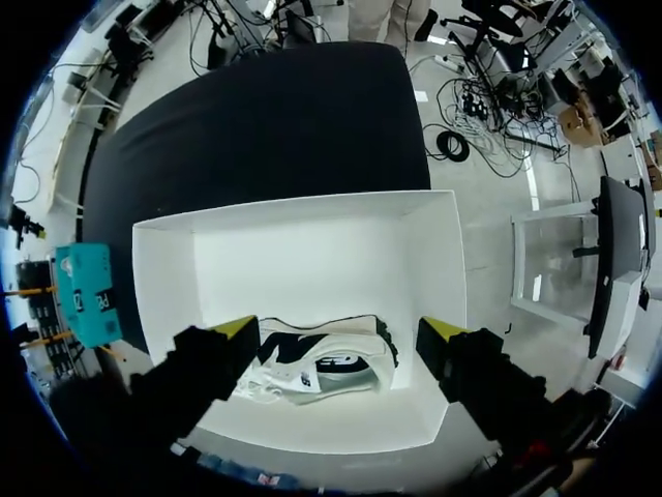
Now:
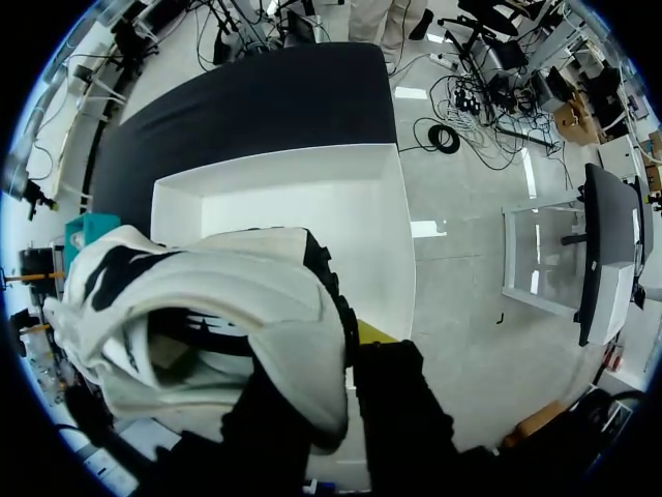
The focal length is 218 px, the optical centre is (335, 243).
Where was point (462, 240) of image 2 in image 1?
[472, 252]
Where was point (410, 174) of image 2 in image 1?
hidden
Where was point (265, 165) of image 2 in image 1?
[270, 209]
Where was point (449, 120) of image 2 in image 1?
[457, 126]
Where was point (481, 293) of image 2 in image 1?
[490, 305]
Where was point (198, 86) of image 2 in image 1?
[188, 96]
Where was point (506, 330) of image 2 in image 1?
[514, 339]
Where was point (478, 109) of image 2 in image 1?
[486, 114]
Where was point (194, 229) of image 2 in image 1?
[189, 271]
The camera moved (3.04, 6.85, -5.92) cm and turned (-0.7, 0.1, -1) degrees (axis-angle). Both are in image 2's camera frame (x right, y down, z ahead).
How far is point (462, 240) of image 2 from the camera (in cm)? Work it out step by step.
Same point in image 1: (472, 252)
Lens distortion: too large to triangulate
Depth ≈ 111.0 cm
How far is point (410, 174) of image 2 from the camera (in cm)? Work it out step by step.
Same point in image 1: hidden, so can't triangulate
Depth ≈ 113.0 cm
